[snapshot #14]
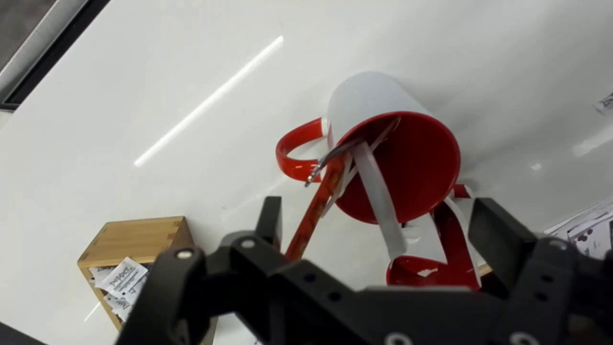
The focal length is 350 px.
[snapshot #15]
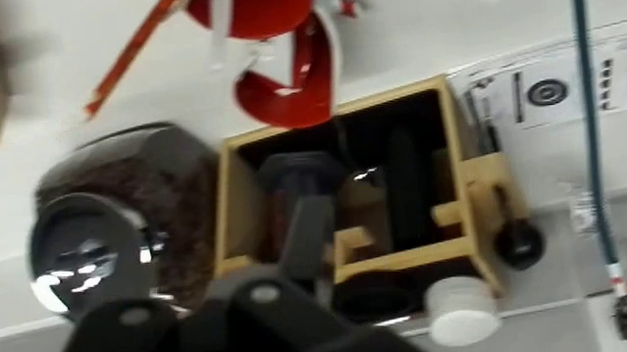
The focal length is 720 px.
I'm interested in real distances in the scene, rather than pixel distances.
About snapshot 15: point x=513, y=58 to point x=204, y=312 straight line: 62.0 centimeters
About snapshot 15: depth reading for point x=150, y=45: 67.5 centimeters
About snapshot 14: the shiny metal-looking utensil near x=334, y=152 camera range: 20.8 centimeters
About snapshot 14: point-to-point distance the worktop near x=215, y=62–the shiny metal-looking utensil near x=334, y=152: 15.8 centimeters
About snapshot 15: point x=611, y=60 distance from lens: 68.9 centimeters
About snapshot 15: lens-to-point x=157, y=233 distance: 71.5 centimeters
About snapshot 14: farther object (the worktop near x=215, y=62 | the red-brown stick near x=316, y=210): the worktop
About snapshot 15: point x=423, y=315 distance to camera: 67.7 centimeters
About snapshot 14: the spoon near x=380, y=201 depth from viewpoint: 20.7 centimeters
